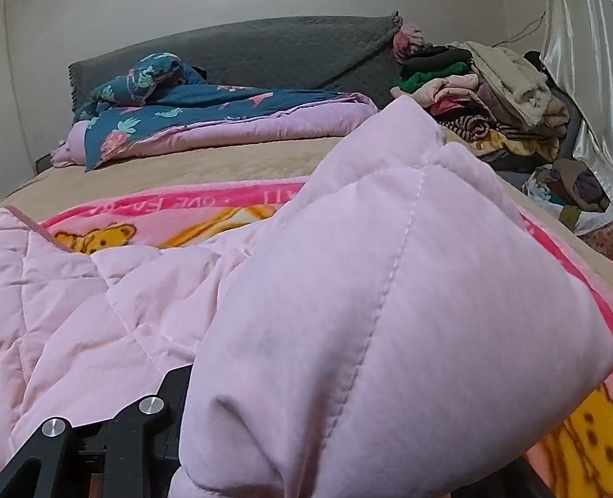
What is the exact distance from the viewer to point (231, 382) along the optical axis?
0.201 ft

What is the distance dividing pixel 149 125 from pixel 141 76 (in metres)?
0.305

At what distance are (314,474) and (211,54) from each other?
2.047 m

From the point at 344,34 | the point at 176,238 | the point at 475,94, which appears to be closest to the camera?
the point at 176,238

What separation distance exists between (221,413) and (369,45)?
6.642 feet

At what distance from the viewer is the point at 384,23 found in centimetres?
161.0

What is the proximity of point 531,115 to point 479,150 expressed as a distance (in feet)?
1.068

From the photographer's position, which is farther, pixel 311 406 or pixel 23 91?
pixel 23 91

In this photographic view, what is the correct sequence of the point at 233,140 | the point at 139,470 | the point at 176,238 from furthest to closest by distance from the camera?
the point at 233,140
the point at 176,238
the point at 139,470

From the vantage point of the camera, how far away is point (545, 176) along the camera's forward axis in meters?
1.209

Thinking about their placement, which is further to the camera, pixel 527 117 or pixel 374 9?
pixel 374 9

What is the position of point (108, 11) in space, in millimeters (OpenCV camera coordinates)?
(-1282, -1670, 1516)

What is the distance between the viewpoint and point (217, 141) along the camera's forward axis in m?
1.110

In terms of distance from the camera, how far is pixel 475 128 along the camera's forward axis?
1.313 metres

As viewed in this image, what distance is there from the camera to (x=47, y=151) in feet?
6.345

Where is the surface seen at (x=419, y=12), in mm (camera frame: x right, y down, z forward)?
(780, -1538, 1658)

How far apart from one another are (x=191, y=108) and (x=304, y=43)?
896 mm

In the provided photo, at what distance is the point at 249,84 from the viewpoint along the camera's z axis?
1.700m

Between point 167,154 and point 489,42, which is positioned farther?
point 489,42

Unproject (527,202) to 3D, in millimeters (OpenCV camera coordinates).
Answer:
(485, -105, 598)

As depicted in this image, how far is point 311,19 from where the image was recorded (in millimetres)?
1667

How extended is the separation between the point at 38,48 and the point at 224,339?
2908mm

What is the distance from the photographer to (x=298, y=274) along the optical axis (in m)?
0.064
